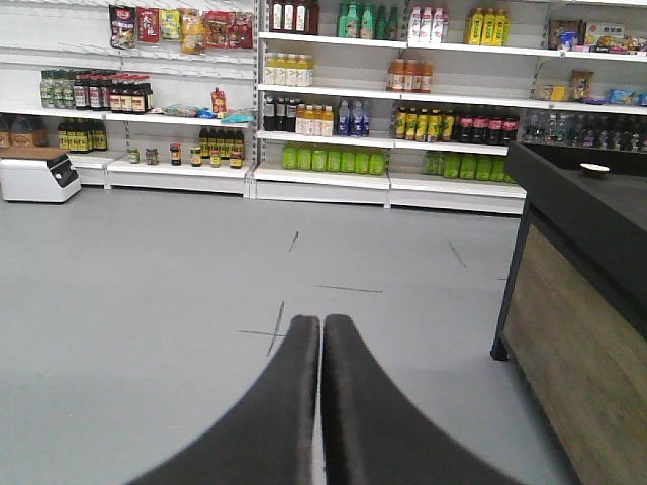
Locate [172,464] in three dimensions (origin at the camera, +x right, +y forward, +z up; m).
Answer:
(-0.017, 0.060, -0.028)

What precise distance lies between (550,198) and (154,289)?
5.071ft

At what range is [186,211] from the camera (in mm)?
2990

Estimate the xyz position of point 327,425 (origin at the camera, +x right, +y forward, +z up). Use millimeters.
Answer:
(1, 105, -41)

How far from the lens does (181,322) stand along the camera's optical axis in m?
1.862

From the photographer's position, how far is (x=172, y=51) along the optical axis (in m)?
3.402

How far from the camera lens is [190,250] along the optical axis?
2.485 m

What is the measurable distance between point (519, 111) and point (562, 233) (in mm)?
2341

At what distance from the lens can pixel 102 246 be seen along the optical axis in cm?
246.1

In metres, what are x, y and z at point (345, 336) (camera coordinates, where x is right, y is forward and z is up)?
(0.005, 0.104, -0.023)

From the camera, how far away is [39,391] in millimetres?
1483

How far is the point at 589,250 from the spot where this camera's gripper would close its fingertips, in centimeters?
109.6

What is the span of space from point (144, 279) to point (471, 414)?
1419mm

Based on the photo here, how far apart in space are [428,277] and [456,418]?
3.106 feet

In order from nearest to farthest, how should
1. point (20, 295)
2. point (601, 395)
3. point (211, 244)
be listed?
point (601, 395) < point (20, 295) < point (211, 244)

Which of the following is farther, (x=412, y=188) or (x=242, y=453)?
(x=412, y=188)

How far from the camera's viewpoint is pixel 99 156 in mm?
3484

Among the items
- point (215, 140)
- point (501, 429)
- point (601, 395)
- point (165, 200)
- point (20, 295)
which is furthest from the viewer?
point (215, 140)

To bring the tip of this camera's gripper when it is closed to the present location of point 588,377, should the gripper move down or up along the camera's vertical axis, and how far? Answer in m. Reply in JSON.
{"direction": "down", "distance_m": 0.305}

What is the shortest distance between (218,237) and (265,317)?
2.746 ft

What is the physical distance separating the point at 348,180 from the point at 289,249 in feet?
3.084

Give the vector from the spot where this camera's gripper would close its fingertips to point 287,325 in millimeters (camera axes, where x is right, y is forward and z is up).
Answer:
(-123, 1764, -338)

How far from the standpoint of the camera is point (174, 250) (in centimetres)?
247.3

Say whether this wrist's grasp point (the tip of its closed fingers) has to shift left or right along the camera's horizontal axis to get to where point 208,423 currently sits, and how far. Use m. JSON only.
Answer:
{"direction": "left", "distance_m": 0.309}

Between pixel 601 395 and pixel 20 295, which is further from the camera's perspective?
pixel 20 295

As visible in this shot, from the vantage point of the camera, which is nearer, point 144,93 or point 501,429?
point 501,429

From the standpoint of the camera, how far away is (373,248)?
104.02 inches
